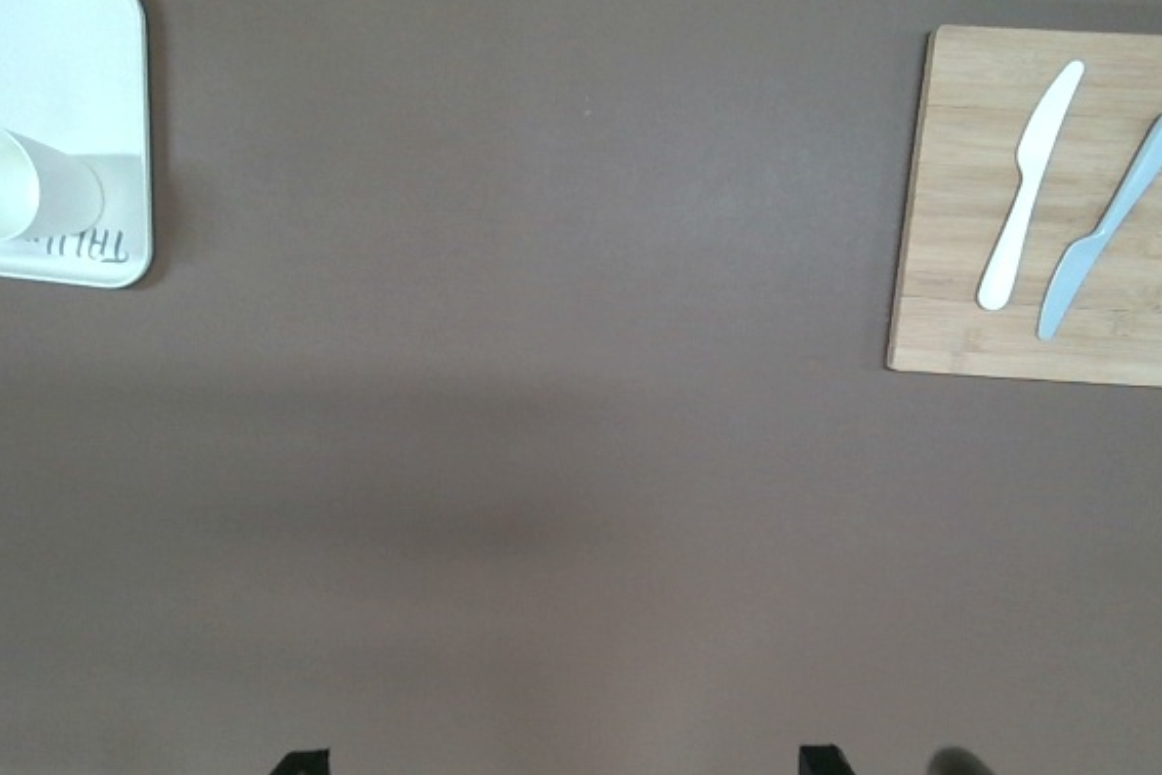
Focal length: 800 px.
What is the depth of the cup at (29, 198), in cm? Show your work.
Real size ≈ 6.4 cm
Opposite edges: (29, 138), (29, 236)
Size in the image = 236 − 138 = 98 px
Depth = focal length × real size / size in the image = 800 × 6.4 / 98 = 52.2 cm
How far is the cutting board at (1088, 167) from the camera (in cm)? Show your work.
Real size ≈ 23.9 cm
Opposite edges: (1077, 380), (1095, 34)
Size in the image = √((1095 − 1077)² + (380 − 34)²) = 346 px
Depth = focal length × real size / size in the image = 800 × 23.9 / 346 = 55.3 cm
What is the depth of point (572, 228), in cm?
59.1
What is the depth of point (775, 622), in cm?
65.6
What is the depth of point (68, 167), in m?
0.558
